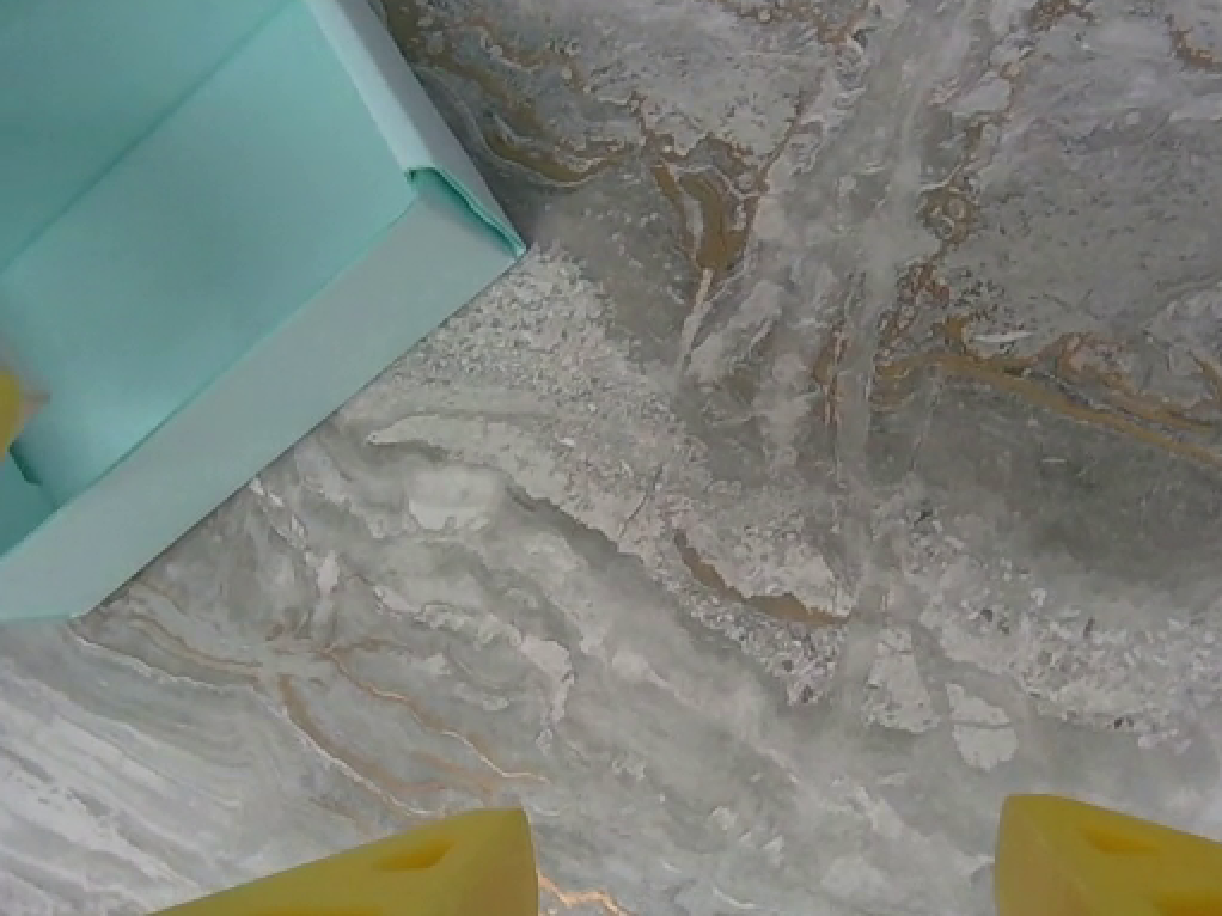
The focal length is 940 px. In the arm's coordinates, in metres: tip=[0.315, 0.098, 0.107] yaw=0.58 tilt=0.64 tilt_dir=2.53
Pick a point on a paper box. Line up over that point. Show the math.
Paper box: at (237, 209)
Spot straight below the gripper: (889, 736)
Offset right in the image ≈ -0.160 m
Offset up in the image ≈ 0.130 m
Image right, in the arm's axes = (cos(yaw), sin(yaw)) = (cos(0.58), sin(0.58)) = (0.836, 0.548)
Image up, in the arm's axes = (-sin(yaw), cos(yaw)) = (-0.548, 0.836)
Move = offset right × image right + offset up × image up = -0.160 × (0.836, 0.548) + 0.130 × (-0.548, 0.836) = (-0.205, 0.021) m
Target = tip + move = (0.315, 0.098) + (-0.205, 0.021) = (0.110, 0.119) m
Distance to move = √((-0.205)² + 0.021²) = 0.206 m
Already lined up (within 0.02 m)? 0.206 ≥ 0.02, so no
